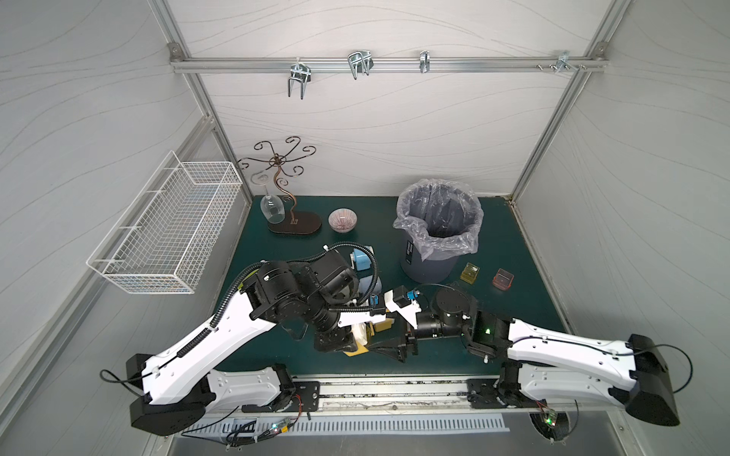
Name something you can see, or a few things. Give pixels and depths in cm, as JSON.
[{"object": "red transparent shavings tray", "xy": [503, 280], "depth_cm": 97.5}, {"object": "hanging wine glass", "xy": [272, 208], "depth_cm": 91.4}, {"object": "striped ceramic bowl", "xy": [342, 220], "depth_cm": 113.5}, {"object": "grey trash bin", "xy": [437, 271], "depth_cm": 98.4}, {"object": "clear plastic bin liner", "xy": [440, 217], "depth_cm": 97.3}, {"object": "white wire basket", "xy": [164, 241], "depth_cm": 69.8}]
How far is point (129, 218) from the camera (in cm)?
63.8
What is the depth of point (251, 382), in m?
0.570
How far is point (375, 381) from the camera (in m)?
0.786
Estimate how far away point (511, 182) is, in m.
1.210
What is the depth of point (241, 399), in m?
0.545
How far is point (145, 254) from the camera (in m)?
0.651
